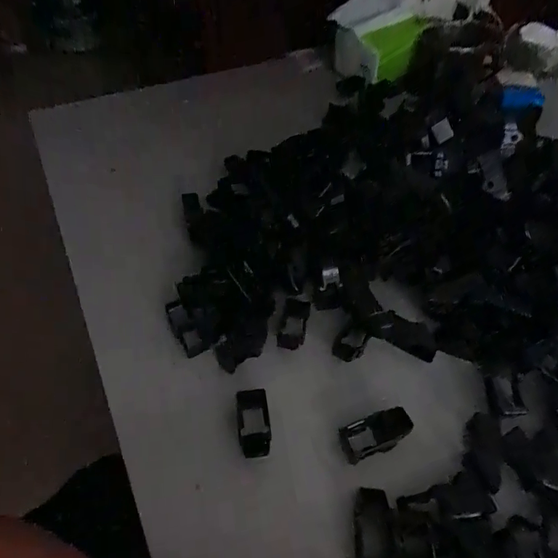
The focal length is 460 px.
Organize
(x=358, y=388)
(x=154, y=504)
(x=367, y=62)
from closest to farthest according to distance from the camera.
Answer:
1. (x=154, y=504)
2. (x=358, y=388)
3. (x=367, y=62)

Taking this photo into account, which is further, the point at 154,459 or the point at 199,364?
the point at 199,364

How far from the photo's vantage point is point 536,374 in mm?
338

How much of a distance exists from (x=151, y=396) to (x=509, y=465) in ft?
0.845

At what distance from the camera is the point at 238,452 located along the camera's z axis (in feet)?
1.075

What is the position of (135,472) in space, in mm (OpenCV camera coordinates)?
(-101, 136, 323)

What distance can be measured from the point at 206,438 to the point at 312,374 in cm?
9.3

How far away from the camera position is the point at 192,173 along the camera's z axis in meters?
0.621

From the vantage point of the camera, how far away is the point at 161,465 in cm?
32.4

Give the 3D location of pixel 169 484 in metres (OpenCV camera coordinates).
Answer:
(-0.076, 0.142, 0.318)

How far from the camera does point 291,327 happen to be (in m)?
0.386

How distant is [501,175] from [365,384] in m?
0.216

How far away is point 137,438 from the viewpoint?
1.102ft

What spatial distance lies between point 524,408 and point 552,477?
0.155 ft

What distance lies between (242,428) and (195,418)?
0.037m

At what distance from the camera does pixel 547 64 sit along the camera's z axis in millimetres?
648

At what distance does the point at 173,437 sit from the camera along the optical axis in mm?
335

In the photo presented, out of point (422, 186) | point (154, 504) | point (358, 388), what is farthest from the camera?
point (422, 186)

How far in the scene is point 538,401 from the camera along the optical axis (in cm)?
32.8

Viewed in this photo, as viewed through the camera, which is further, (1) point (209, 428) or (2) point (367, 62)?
(2) point (367, 62)

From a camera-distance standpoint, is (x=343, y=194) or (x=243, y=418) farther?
(x=343, y=194)

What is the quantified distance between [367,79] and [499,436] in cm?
50.6

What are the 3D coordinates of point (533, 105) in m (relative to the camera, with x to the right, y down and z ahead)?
(0.320, -0.219, 0.579)
